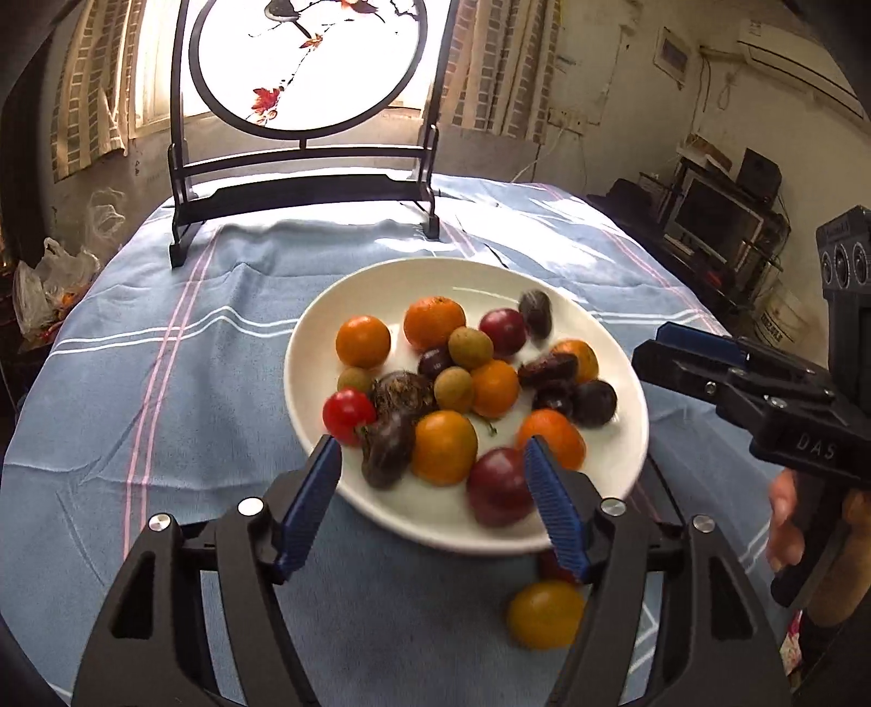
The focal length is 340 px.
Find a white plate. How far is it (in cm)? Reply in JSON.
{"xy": [436, 264], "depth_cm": 30.2}
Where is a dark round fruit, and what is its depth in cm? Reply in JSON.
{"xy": [537, 313], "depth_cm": 25.9}
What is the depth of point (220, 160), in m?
0.305
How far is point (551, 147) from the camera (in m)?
1.073
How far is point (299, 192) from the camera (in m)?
0.382
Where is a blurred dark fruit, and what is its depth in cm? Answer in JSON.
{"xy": [387, 446], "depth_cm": 15.7}
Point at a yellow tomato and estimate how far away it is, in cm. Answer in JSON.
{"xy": [546, 613], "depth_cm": 11.1}
